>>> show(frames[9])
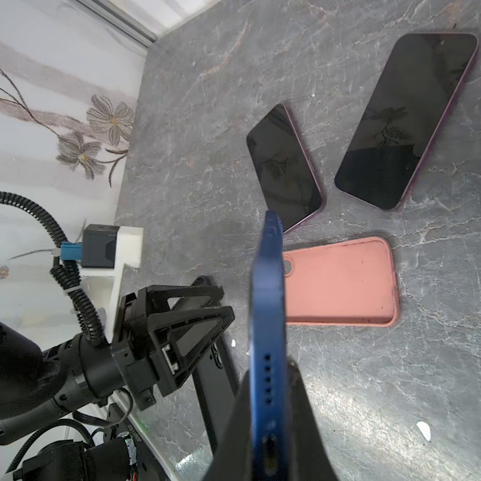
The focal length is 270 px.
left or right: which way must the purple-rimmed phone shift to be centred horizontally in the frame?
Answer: Left
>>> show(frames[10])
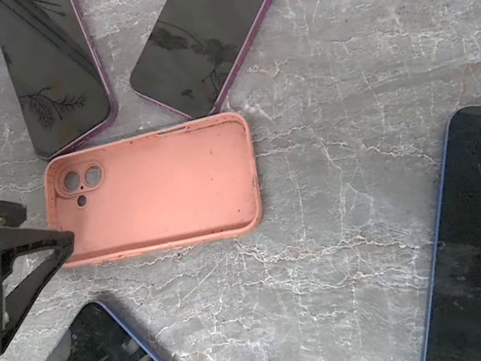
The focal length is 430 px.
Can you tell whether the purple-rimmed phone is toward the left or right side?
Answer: Left
